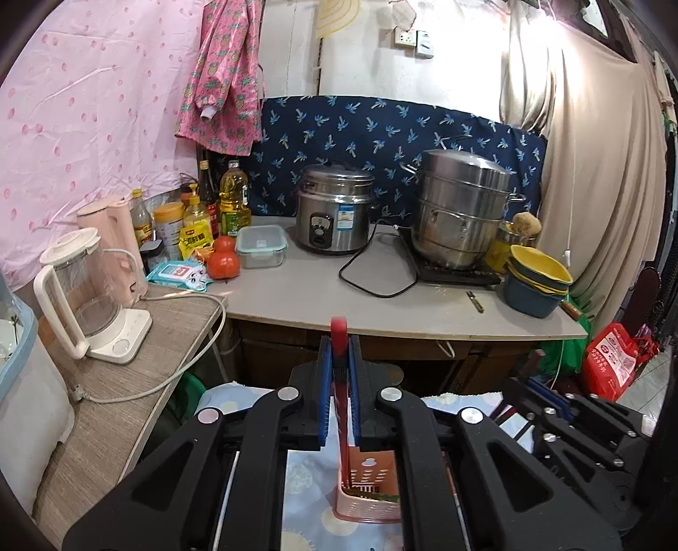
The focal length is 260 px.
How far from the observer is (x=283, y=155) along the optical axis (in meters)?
0.936

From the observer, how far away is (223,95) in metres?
0.630

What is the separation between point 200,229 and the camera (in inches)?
26.16

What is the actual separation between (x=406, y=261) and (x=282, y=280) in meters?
0.403

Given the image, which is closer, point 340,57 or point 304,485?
point 304,485

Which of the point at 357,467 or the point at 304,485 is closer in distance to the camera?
the point at 357,467

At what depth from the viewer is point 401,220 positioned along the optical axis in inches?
42.34

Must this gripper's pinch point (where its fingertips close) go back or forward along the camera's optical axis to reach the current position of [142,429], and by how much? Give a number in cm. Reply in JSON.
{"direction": "forward", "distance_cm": 11.2}

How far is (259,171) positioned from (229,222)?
31.8cm

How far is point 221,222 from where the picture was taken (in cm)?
81.3

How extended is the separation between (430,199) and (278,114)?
0.658 metres

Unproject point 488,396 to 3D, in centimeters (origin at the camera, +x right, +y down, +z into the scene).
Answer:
(29.9, 24.5, 42.0)

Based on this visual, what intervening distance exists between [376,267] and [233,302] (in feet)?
1.382

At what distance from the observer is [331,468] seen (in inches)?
11.78

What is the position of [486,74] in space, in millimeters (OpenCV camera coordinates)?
(645, -881, 753)

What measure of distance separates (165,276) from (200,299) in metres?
0.155

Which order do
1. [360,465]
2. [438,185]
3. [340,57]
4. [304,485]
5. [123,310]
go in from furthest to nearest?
1. [340,57]
2. [438,185]
3. [123,310]
4. [304,485]
5. [360,465]

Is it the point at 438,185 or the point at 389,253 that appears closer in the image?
the point at 438,185

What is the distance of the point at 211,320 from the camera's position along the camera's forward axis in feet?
1.556

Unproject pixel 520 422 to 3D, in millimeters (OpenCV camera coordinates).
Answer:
(331, 271, 335)

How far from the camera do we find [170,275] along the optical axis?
0.573 m

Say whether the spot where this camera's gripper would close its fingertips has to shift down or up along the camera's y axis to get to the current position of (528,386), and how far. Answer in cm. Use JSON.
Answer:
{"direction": "down", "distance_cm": 4.2}

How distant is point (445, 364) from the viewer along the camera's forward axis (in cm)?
84.9

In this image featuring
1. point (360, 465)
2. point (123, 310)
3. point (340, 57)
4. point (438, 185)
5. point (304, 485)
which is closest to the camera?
point (360, 465)

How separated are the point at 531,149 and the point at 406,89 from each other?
57.9 centimetres

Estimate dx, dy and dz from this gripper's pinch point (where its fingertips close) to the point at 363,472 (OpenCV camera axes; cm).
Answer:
(2.9, 20.2, 11.6)

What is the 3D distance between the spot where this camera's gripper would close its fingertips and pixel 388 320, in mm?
456
